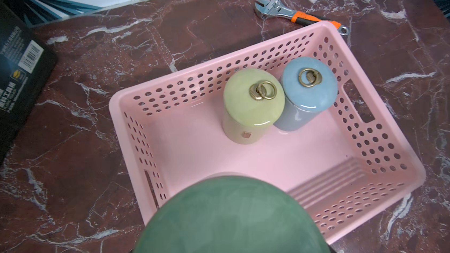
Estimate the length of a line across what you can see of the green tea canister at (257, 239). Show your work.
True size: about 7.3 cm
Edge pixels: (138, 239), (324, 239)
Apparent size = 324 - 138 = 186 px
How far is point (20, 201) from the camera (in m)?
0.256
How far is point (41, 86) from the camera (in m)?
0.291
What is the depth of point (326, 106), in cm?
24.0
